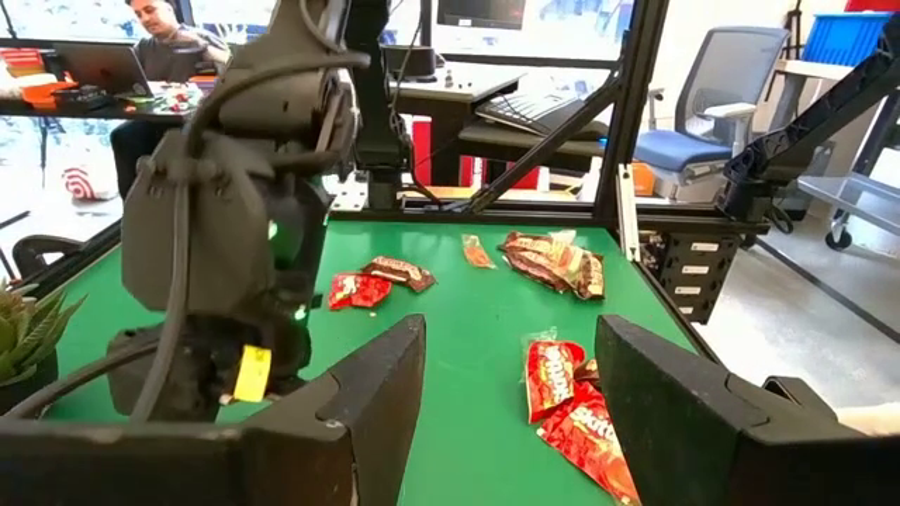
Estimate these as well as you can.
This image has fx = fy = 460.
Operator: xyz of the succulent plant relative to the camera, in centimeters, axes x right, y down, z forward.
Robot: -31.2, 4.5, 33.4
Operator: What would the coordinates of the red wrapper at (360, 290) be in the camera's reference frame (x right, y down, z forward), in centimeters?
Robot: -10.8, 3.8, 53.0
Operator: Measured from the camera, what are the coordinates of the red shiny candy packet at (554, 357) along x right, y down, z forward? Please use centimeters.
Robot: 8.9, 8.8, 40.1
